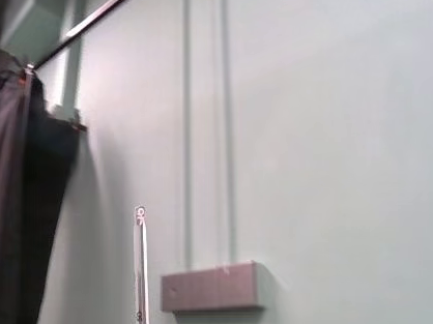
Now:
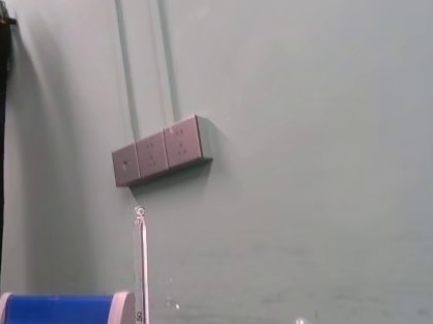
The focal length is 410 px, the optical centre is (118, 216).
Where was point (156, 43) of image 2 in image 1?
[220, 181]
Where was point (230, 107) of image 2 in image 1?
[290, 259]
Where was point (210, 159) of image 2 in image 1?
[264, 308]
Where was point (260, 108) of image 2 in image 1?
[321, 268]
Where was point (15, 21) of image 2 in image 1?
[85, 127]
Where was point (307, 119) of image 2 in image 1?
[372, 292]
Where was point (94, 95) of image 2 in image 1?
[151, 214]
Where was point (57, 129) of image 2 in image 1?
[109, 237]
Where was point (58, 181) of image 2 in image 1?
[101, 287]
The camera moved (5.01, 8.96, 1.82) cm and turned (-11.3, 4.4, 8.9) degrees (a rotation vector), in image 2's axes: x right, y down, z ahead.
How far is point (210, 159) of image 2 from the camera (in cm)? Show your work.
Same point in image 1: (264, 308)
Lens distortion: small
Corrected for the turn = (264, 308) rotated by (11.3, -4.4, -8.9) degrees = (233, 205)
Disparity in y = 205 − 159 = 46 px
Pixels from centre = 205 − 216 = -11 px
Depth = (focal length × move down − pixels from centre × move ahead) ÷ disparity = (410 × 8.96 − (-11) × 1.82) ÷ 46 = (3673.6 − (-20.02)) ÷ 46 = 3693.62 ÷ 46 = 80.3 cm
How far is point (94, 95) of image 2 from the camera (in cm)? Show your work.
Same point in image 1: (151, 214)
Lens distortion: small
Corrected for the turn = (151, 214) rotated by (11.3, -4.4, -8.9) degrees = (113, 130)
Disparity in y = 130 − 95 = 35 px
Pixels from centre = 130 − 216 = -86 px
Depth = (focal length × move down − pixels from centre × move ahead) ÷ disparity = (410 × 8.96 − (-86) × 1.82) ÷ 35 = (3673.6 − (-156.52)) ÷ 35 = 3830.12 ÷ 35 = 109.4 cm
